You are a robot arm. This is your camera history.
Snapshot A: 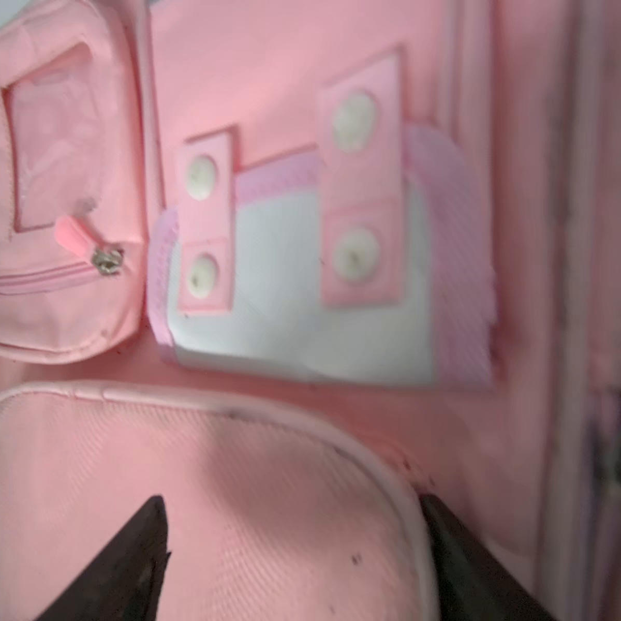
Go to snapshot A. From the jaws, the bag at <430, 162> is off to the right as seen in the photo.
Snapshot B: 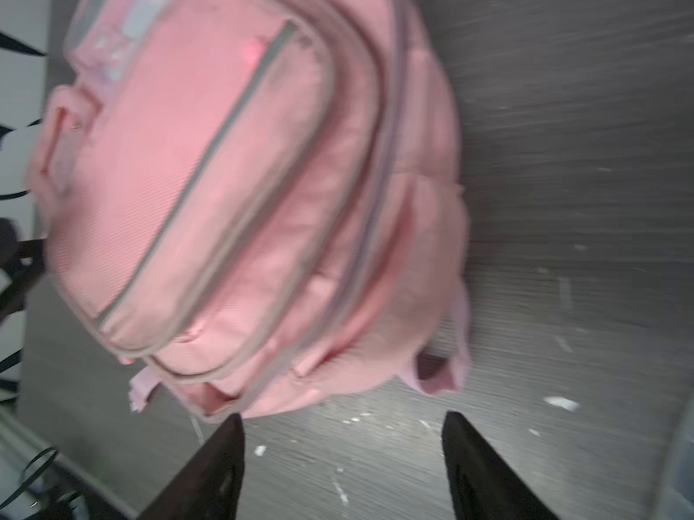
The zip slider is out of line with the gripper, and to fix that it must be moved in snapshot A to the right.
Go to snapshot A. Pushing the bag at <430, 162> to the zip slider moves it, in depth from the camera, farther
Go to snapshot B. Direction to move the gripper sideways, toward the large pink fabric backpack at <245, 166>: left.
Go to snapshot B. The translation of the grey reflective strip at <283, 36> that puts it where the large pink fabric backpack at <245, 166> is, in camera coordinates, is 0.02 meters to the left, 0.07 meters down and 0.00 meters forward.
